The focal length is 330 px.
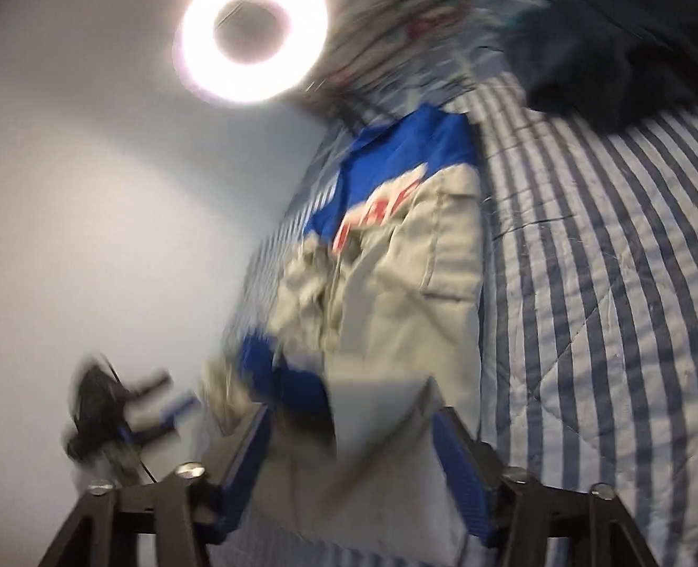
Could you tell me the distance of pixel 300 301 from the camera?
38.6cm

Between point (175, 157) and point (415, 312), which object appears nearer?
point (415, 312)

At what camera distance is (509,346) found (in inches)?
7.22

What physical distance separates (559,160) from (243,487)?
0.305 metres

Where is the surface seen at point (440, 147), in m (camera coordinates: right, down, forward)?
(0.103, -0.157, 0.336)

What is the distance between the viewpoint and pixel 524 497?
5.5 cm

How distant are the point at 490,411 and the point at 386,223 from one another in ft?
0.718

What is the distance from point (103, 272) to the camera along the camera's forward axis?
52.0 centimetres

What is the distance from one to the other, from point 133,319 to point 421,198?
57.9 centimetres

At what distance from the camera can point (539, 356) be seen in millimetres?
164

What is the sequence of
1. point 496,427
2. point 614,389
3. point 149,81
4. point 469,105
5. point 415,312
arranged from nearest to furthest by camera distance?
point 614,389 < point 496,427 < point 415,312 < point 469,105 < point 149,81

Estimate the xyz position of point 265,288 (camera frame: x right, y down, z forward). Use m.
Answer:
(-0.163, 0.009, 0.622)

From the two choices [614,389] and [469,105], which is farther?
[469,105]

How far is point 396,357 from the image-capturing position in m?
0.232

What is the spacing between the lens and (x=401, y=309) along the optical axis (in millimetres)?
249

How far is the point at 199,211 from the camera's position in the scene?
27.43 inches

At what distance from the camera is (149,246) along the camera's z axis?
599 mm

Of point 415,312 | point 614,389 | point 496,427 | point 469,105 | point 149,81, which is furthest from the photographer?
point 149,81

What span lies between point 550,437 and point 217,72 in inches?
27.90

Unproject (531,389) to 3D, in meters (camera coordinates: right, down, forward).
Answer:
(0.106, 0.058, 0.158)

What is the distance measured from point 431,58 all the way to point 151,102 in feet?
2.454

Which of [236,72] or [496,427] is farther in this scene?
[236,72]

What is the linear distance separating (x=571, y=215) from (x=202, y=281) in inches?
26.53
